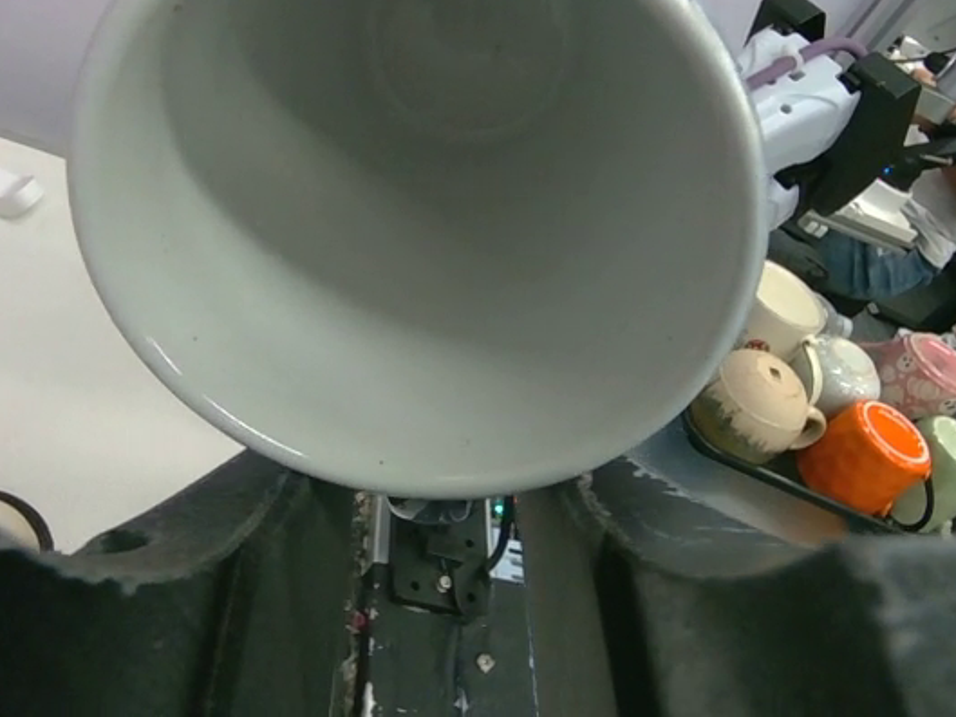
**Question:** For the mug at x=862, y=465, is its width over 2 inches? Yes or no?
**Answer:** yes

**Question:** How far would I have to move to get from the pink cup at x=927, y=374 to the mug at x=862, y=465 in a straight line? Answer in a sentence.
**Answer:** The distance is about 5.5 inches.

